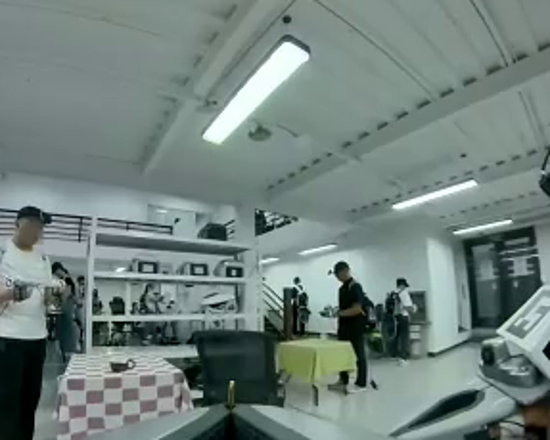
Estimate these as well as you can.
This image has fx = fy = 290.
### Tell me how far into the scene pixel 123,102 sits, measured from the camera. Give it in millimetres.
2485 millimetres

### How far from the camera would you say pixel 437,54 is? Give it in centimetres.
222.1 centimetres

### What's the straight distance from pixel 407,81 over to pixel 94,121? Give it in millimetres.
3057 millimetres

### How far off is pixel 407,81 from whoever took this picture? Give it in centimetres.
255.6 centimetres

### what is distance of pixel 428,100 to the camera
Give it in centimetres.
280.9 centimetres

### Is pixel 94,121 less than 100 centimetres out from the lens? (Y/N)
N

